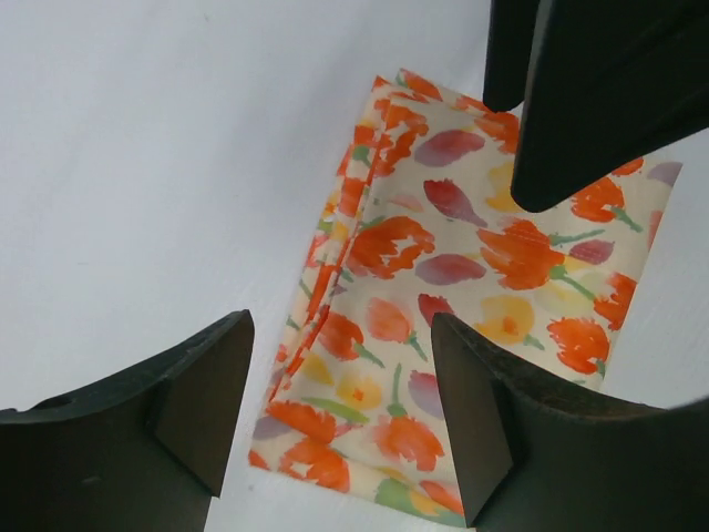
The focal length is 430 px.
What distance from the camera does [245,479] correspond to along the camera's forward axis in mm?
271

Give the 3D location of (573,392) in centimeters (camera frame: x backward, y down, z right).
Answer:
(-7.7, 2.2, 3.9)

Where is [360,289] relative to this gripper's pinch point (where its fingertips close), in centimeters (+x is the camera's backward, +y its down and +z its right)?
(-9.9, -0.6, 0.8)

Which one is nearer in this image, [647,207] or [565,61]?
[565,61]

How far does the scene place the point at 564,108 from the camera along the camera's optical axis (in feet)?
0.327

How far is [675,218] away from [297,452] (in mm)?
265

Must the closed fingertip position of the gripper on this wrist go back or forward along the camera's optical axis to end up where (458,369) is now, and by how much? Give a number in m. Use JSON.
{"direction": "back", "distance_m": 0.039}

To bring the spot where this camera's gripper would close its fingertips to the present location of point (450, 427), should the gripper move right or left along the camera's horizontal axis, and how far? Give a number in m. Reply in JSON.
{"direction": "right", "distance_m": 0.032}

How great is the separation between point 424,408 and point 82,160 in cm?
27.3

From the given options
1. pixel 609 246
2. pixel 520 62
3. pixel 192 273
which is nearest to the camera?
pixel 520 62

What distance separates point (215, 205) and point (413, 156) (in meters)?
0.132

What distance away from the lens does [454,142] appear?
0.756 ft

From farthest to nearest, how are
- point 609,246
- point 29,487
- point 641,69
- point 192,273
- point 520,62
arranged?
point 192,273
point 609,246
point 520,62
point 641,69
point 29,487

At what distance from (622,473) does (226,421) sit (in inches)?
3.93

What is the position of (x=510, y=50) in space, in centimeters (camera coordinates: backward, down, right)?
(-16.3, -8.4, 5.8)

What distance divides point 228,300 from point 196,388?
0.605 feet

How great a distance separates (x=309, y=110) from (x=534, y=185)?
198 millimetres

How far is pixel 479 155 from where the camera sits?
229 mm

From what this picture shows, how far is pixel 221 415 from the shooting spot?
116 mm

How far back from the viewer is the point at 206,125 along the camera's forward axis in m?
0.283

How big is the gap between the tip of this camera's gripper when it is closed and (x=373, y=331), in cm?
10.2

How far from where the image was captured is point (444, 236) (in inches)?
9.39

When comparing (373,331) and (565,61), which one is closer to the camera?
(565,61)

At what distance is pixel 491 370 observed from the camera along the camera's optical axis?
0.297 ft

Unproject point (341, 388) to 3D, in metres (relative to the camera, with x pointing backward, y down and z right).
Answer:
(-0.241, 0.064, -0.009)

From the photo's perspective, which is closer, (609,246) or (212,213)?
(609,246)

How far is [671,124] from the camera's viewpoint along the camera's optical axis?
98mm
